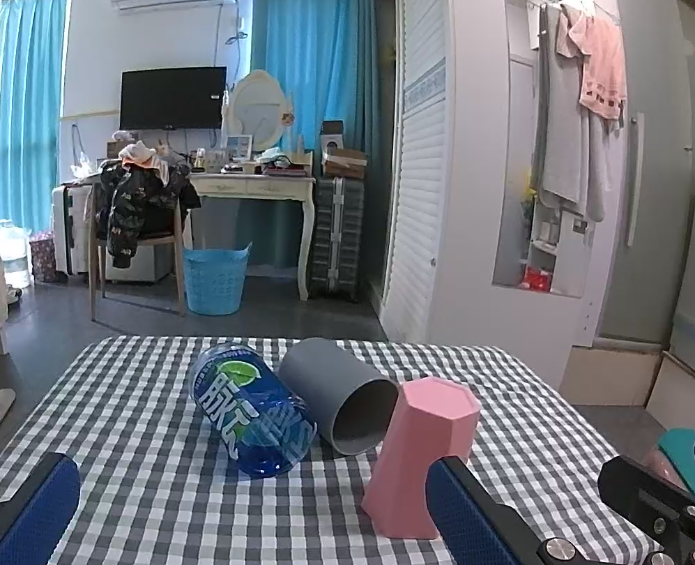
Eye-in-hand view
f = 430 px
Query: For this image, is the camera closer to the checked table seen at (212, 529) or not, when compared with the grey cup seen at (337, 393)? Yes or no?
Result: Yes
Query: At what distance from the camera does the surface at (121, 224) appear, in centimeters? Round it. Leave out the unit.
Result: 159
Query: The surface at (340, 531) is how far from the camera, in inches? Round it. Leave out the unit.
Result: 10
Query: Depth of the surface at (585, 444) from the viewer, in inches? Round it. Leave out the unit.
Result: 15
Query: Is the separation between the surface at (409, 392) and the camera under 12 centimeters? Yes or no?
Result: No
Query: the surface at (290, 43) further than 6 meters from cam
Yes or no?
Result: No
